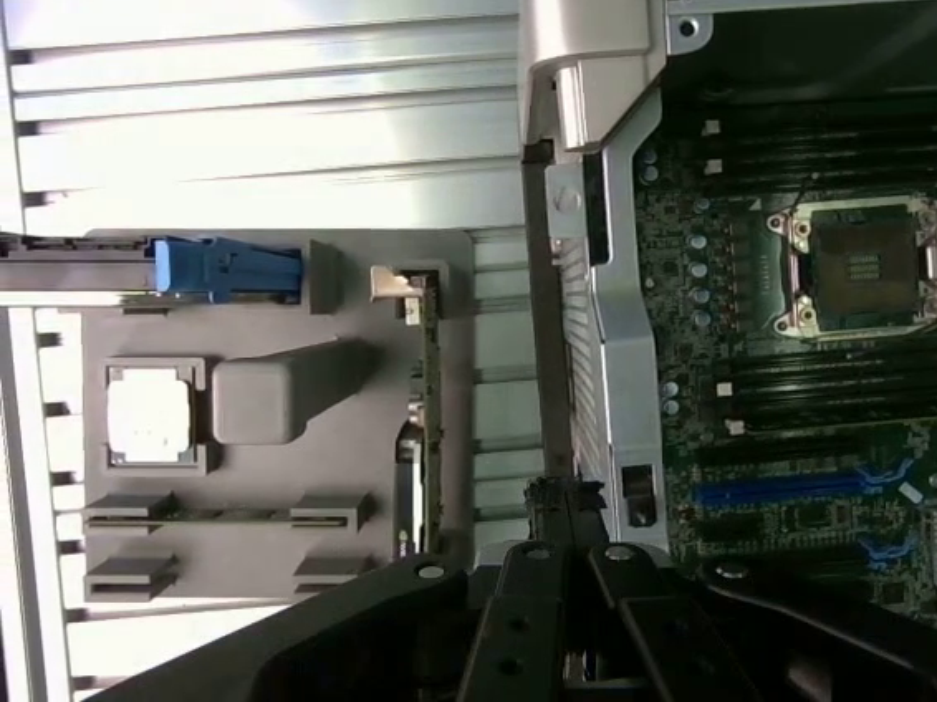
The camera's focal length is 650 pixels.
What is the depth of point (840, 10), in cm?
20.9
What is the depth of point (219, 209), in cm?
36.6
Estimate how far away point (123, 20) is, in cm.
36.2
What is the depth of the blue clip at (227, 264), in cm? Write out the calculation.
Real size ≈ 2.3 cm
Opposite edges: (227, 239), (227, 300)
Size in the image = 300 − 239 = 61 px
Distance = focal length × real size / size in the image = 650 × 2.3 / 61 = 24.5 cm
